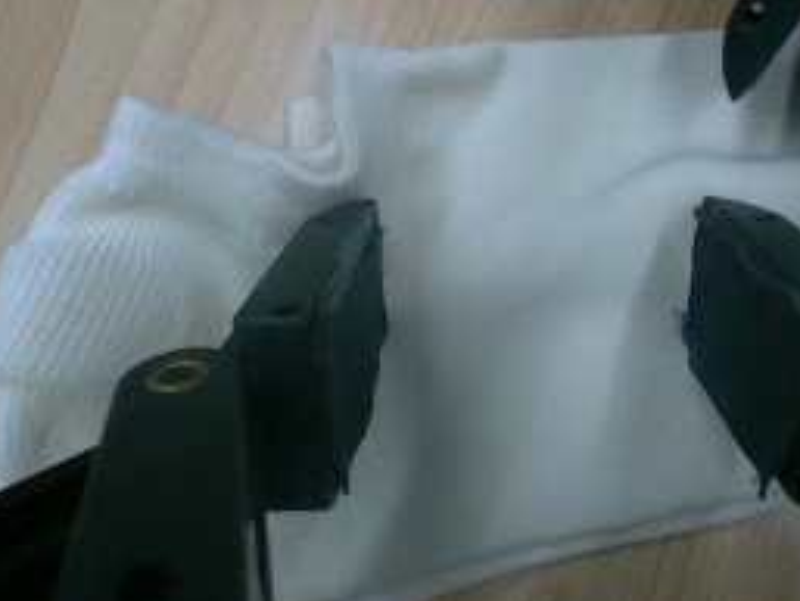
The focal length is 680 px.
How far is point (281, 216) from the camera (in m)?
0.09
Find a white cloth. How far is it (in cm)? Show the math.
Location: (536, 154)
Endpoints: (488, 46), (616, 544)
Apparent span = sqrt((616 - 488)^2 + (544 - 46)^2) = 514 px
True span: about 8.0 cm
Distance = focal length * true span / apparent span = 680 * 8.0 / 514 = 10.6 cm
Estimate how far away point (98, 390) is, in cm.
8.5
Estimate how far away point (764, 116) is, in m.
0.11
